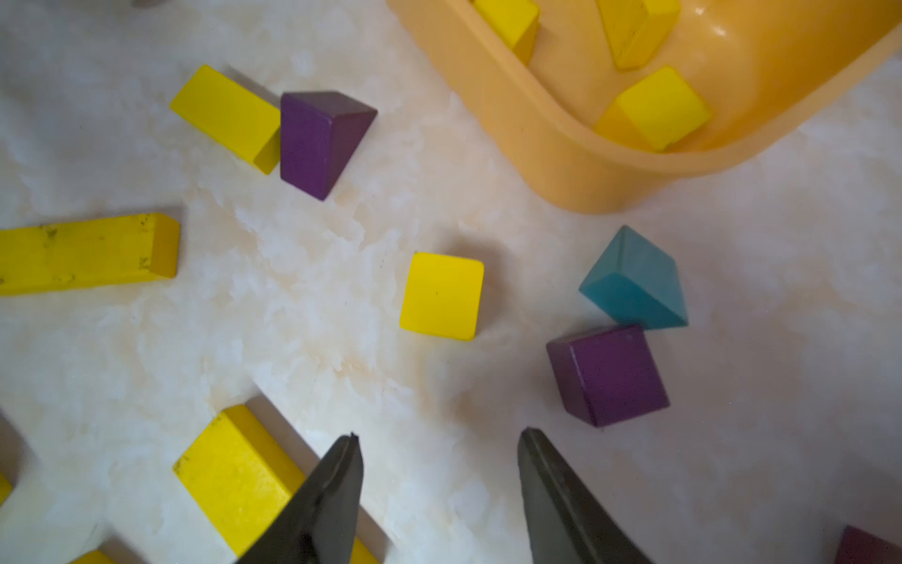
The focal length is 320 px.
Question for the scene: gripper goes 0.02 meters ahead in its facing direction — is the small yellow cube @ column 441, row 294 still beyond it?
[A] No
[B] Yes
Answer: B
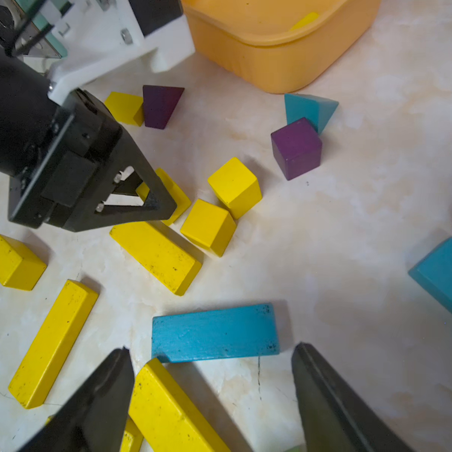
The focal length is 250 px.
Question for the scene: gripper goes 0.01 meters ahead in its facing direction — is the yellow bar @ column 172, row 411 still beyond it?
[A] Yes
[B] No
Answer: A
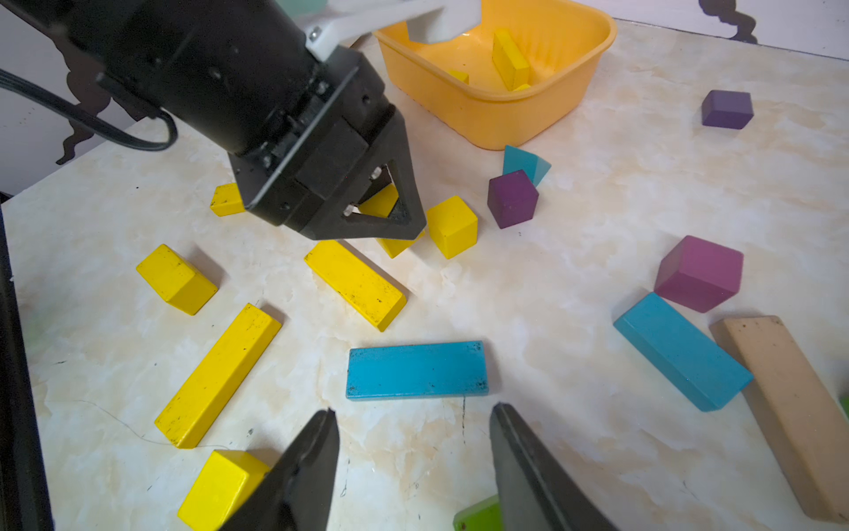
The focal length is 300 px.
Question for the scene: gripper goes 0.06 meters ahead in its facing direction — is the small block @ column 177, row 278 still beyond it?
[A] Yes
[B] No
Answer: A
